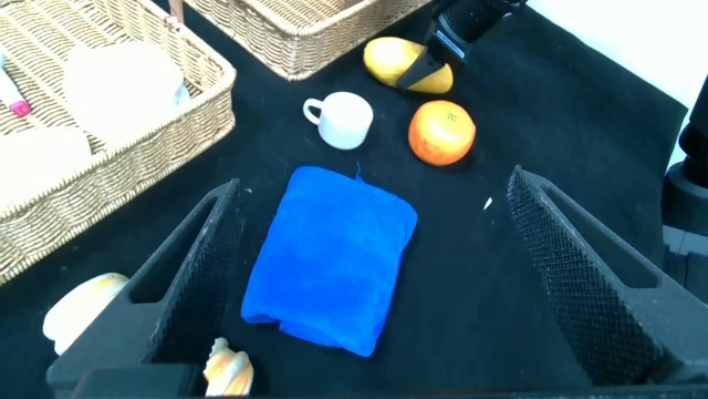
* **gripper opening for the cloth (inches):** 4.6
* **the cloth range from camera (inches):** 11.5
